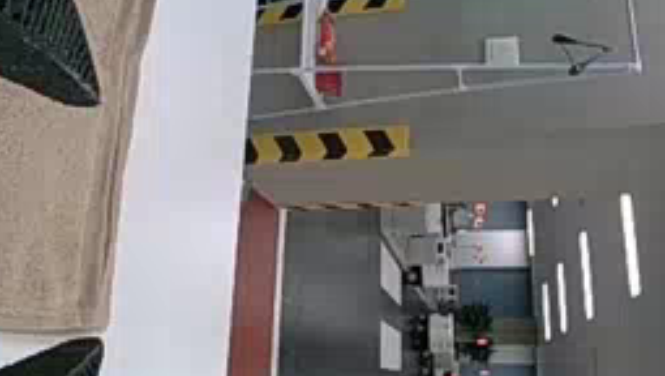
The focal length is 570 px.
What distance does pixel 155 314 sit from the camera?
1.263 feet

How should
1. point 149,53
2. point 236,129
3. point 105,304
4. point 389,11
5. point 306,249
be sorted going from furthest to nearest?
point 306,249 → point 389,11 → point 236,129 → point 149,53 → point 105,304

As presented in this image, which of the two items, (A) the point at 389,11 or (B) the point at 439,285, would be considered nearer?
(A) the point at 389,11

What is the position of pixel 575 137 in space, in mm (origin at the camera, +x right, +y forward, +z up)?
(878, 2094, 182)

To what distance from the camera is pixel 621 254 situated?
639.7 centimetres

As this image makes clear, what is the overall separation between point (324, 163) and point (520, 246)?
1133.3 centimetres

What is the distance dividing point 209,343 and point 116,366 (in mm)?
130

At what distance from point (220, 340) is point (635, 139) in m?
2.05

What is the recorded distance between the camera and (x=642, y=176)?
244.8cm

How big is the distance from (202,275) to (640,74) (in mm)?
2057

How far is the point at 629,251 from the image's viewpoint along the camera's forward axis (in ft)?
19.68

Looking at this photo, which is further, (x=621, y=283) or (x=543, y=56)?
(x=621, y=283)

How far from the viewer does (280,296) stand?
10.425 feet

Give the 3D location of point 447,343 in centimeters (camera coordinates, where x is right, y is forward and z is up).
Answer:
(215.3, 1060.4, -293.4)

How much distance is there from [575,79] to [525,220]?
11.37m

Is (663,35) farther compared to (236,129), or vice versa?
(663,35)

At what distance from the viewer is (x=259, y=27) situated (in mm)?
2517

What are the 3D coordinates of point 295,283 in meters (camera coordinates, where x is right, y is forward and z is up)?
(-0.230, 3.491, -0.594)

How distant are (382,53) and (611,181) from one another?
1.15 m

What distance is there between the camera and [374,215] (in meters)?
6.48

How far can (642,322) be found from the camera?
570.9cm

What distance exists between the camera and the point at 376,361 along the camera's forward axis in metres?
6.18

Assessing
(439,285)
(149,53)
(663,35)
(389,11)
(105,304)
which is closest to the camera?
(105,304)
